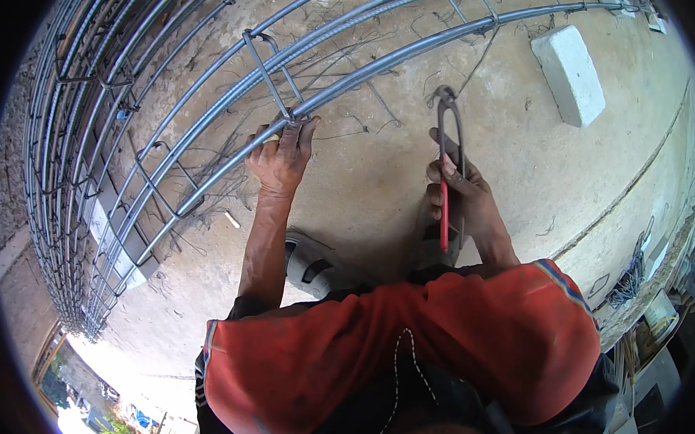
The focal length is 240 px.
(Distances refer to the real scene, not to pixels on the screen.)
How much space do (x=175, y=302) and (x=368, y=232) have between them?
0.689 metres

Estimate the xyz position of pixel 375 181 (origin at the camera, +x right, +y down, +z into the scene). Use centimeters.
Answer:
(5.1, -6.3, 42.5)

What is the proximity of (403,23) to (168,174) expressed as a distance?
55.2 cm

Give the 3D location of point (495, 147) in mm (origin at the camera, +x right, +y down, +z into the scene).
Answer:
(284, -133, 382)

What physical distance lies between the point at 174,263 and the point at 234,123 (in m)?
0.438

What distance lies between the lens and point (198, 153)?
0.404 meters

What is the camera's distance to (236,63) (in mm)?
328

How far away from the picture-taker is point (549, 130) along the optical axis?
0.350m

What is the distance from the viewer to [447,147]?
27.4 cm

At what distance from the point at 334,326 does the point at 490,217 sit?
22.2 centimetres

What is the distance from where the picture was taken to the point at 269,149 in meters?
0.269

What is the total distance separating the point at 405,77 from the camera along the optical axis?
1.119 feet

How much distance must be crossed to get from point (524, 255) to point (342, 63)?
605 millimetres

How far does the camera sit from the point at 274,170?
0.920ft

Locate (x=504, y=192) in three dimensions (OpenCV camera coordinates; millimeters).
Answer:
(328, -50, 420)

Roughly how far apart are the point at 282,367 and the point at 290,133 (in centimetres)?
24.7

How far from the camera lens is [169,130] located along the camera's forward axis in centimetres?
38.0

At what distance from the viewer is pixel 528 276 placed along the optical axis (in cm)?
10.5
